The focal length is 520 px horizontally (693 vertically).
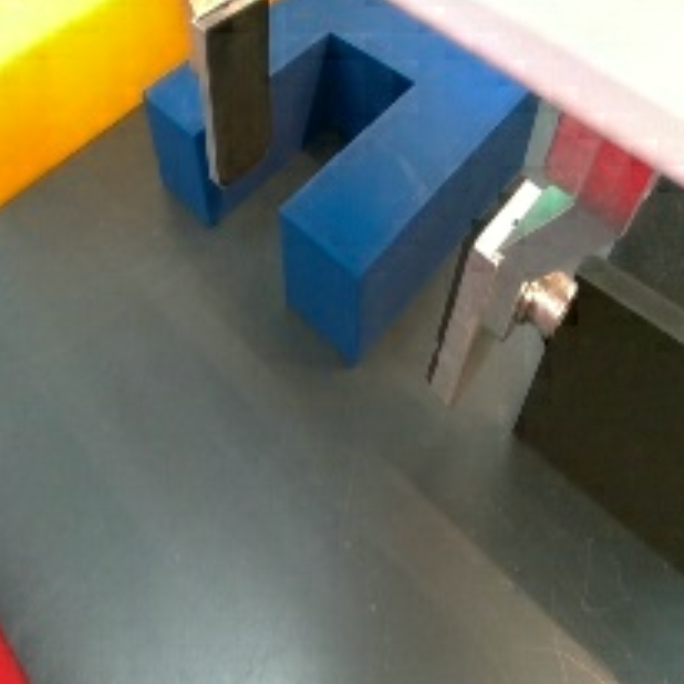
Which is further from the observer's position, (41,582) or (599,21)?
(41,582)

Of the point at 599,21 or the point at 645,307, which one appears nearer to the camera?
the point at 599,21

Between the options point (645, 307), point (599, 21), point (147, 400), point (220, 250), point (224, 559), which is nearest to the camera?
point (599, 21)

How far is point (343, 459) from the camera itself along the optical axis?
0.476 ft

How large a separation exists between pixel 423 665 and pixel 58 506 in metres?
0.100

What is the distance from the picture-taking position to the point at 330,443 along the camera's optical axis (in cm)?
14.8

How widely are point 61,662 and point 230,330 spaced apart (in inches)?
3.28

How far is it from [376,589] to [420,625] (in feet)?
0.039

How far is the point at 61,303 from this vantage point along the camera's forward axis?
170 mm

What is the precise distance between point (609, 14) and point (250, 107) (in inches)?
4.76

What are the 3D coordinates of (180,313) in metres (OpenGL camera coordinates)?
(-0.053, 0.007, -0.169)

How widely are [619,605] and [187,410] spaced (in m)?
0.119

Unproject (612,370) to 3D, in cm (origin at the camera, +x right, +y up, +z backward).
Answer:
(5.9, -0.5, -11.8)

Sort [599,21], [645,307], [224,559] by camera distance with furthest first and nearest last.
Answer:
[224,559], [645,307], [599,21]

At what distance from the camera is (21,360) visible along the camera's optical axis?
0.158 m

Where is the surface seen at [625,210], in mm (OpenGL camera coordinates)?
(49, 17, -95)

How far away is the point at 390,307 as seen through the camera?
162 mm

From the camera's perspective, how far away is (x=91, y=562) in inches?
5.06

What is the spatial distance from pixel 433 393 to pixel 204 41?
0.100m

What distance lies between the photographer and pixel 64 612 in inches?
4.82

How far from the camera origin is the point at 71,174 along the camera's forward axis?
0.202 meters

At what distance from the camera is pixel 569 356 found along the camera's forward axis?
124 millimetres

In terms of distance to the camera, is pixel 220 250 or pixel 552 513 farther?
pixel 220 250
